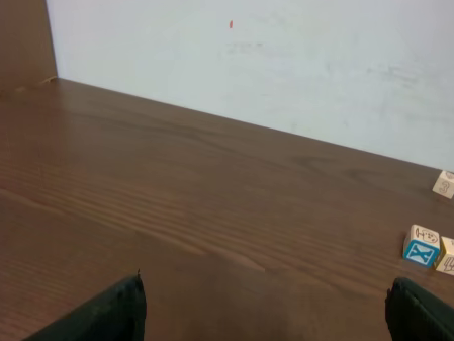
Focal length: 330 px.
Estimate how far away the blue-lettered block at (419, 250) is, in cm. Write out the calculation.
Actual size: about 4.0 cm
Edge pixels: (415, 262), (428, 229)
Size in the image = sqrt((428 - 415)^2 + (262 - 229)^2) = 35 px
Depth = focal length * actual size / size in the image = 330 * 4.0 / 35 = 37.7 cm
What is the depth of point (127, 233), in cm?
33.7
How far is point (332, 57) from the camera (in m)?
0.54
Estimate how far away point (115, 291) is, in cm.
8.1
